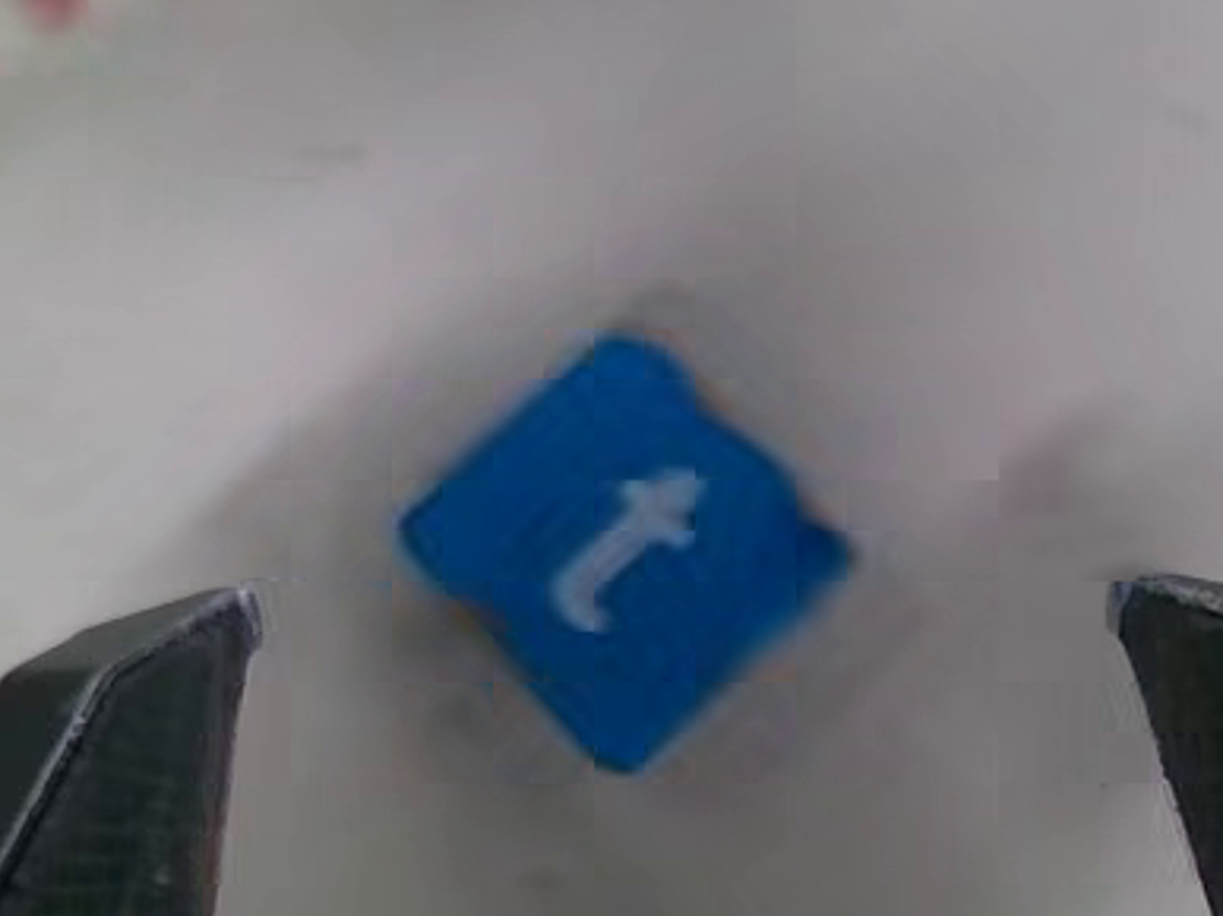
**Question:** 1.5 centimetres: is the blue block wider than that? Return a boolean.
**Answer:** True

**Question:** What depth would a depth sensor at the camera report for the blue block? Reply in plain English.
**Answer:** It's about 11.3 centimetres away.

